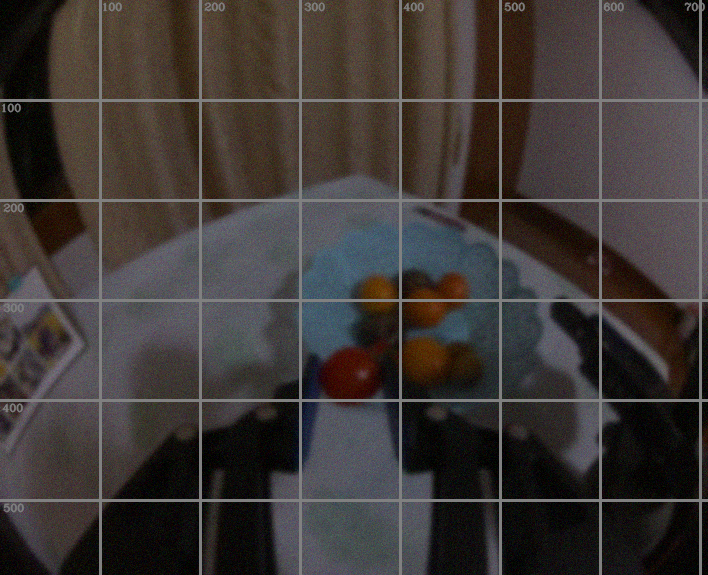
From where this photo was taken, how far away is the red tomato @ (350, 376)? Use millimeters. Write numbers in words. one hundred nine millimetres
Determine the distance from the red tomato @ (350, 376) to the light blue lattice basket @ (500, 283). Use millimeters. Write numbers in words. two hundred fourteen millimetres
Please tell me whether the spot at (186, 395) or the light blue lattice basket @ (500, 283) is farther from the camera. the light blue lattice basket @ (500, 283)
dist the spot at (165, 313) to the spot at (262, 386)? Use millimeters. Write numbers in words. one hundred seventy-six millimetres
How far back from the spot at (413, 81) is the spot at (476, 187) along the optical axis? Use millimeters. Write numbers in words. eight hundred sixty-six millimetres
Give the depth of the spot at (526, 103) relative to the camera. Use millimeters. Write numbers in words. one thousand three hundred ninety-one millimetres
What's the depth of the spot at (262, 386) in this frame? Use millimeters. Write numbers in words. two hundred nineteen millimetres
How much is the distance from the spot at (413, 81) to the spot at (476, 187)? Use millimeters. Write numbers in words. one thousand sixty-one millimetres
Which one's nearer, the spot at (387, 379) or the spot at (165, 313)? the spot at (387, 379)
